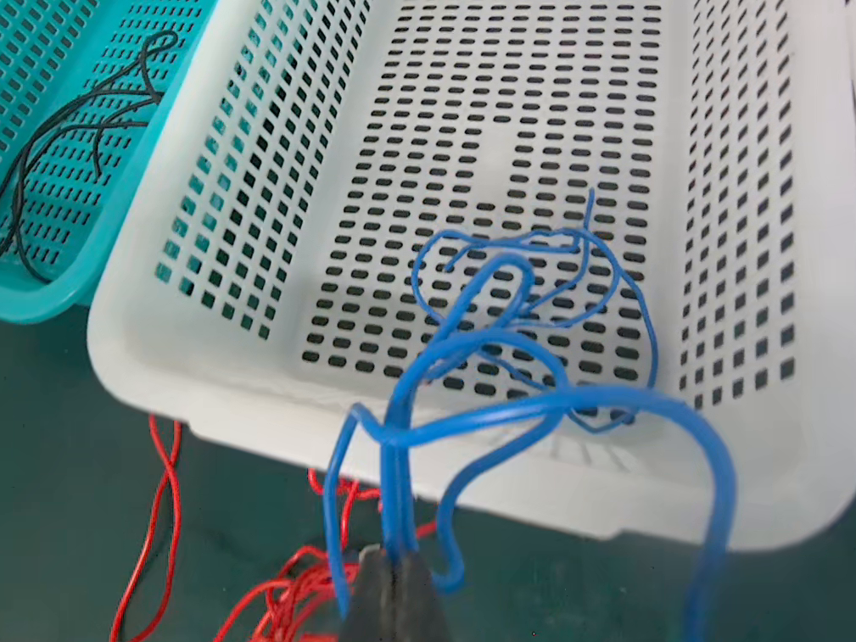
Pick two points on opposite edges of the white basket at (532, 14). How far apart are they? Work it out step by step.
Physical size ≈ 26.4 cm
Edges: (144, 176), (854, 154)
Size in the image = √((854 - 144)² + (176 - 154)²) = 710 px
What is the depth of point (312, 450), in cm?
18.4
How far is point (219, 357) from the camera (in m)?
0.262
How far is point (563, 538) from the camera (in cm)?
25.0
